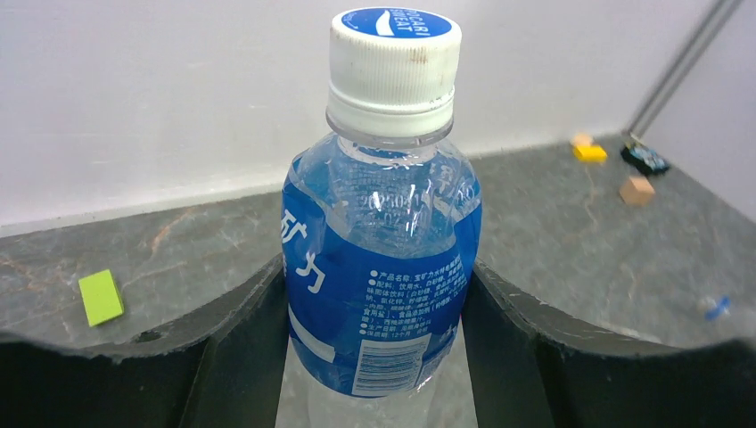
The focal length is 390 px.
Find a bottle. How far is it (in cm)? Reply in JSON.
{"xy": [382, 209], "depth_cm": 9.6}
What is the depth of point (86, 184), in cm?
41.5
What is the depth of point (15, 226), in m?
0.400
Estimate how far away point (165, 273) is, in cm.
38.2
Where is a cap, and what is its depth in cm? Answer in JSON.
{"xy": [395, 44], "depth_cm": 7.7}
